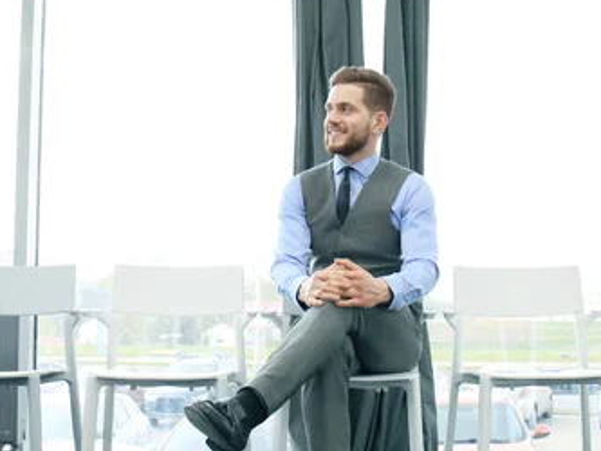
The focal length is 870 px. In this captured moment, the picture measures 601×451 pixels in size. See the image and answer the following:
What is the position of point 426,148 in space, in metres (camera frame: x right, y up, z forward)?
(0.49, 0.29, 3.40)

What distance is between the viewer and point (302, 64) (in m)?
3.22

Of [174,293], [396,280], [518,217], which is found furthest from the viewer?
[518,217]

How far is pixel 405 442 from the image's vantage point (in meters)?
3.00

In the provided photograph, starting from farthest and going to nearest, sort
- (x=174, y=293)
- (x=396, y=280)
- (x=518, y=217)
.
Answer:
(x=518, y=217) > (x=174, y=293) > (x=396, y=280)

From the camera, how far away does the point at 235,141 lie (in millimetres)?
3458

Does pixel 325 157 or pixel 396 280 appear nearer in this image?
pixel 396 280

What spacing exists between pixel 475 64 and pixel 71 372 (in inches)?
76.8

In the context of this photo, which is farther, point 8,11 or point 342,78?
point 8,11

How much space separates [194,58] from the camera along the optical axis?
351 centimetres

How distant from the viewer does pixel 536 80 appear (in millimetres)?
3522

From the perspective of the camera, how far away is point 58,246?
3450 mm

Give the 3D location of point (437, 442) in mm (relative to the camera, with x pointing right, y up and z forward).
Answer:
(484, -768, 3077)

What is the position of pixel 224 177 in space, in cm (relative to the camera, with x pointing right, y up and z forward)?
(-30, 19, 344)

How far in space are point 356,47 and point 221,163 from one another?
2.26 ft

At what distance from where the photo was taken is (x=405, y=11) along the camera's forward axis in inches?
130

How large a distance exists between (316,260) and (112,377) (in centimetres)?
68

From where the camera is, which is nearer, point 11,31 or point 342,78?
point 342,78

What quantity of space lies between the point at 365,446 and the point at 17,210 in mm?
1610

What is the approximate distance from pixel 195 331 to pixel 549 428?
1.39 metres

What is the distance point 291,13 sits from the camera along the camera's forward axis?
3418 mm

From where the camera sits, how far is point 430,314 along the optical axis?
9.20 ft

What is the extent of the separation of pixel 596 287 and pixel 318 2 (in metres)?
1.53
